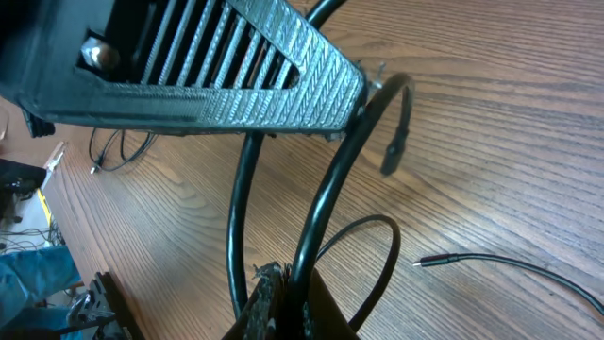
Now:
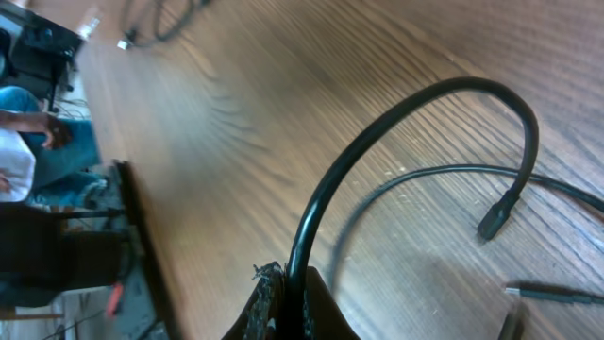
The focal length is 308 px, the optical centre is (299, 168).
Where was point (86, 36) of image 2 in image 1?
[52, 168]
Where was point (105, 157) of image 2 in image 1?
[84, 274]
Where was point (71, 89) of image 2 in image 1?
[19, 220]
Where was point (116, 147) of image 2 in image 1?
[95, 262]
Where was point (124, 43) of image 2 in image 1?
[93, 169]
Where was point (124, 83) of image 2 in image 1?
[96, 202]
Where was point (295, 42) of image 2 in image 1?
[239, 145]
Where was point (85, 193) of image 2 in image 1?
[70, 312]
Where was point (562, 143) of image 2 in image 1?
[413, 179]
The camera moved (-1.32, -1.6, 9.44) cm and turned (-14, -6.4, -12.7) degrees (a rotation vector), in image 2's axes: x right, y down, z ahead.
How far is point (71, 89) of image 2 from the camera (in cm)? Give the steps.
Match in image 1: (19, 220)
Lens distortion: small
Without the rotation = (19, 220) rotated by (14, 6.4, 12.7) degrees = (77, 89)
Parallax in x = 77 − 71 = 6 px, too small to triangulate
Estimated depth ≈ 275.4 cm
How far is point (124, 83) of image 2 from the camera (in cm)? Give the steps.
Match in image 1: (96, 202)
Lens distortion: small
Without the rotation = (96, 202) rotated by (14, 6.4, 12.7) degrees = (144, 87)
Parallax in x = 144 − 124 = 20 px
Pixels from centre = 144 − 299 = -155 px
Depth = (focal length × move right − pixels from centre × move ahead) / parallax = (308 × (-1.32) − (-155) × 9.44) / 20 = (-406.56 − (-1463.2)) / 20 = 1056.64 / 20 = 52.8 cm
